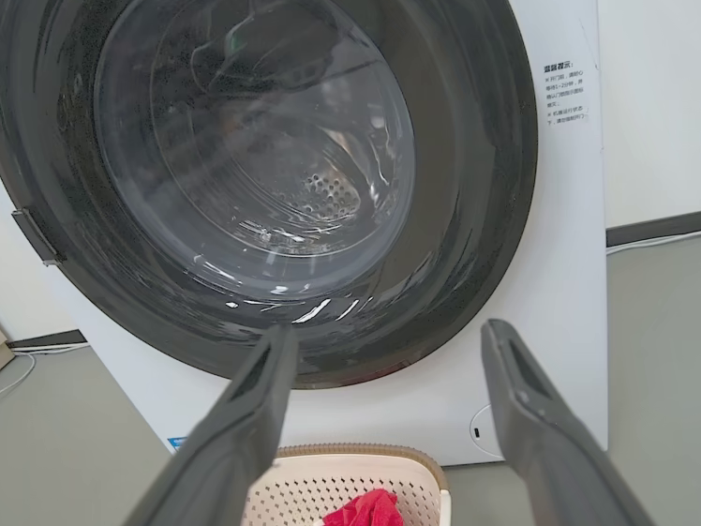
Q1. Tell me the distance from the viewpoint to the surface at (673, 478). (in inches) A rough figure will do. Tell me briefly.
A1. The distance from the camera to the surface at (673, 478) is 19 inches.

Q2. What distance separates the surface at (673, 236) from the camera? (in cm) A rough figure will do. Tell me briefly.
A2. Measured from the camera, the surface at (673, 236) is 95 centimetres away.

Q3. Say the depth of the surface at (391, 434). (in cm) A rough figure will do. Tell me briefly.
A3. Along the camera's viewing axis, the surface at (391, 434) is 57 centimetres out.

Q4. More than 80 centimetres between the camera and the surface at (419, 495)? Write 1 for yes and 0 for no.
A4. 0

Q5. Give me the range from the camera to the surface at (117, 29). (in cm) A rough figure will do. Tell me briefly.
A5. Relative to the camera, the surface at (117, 29) sits at a depth of 40 centimetres.

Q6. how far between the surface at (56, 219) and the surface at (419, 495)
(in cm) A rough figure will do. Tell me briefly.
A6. The real-world distance between the surface at (56, 219) and the surface at (419, 495) is approximately 48 centimetres.

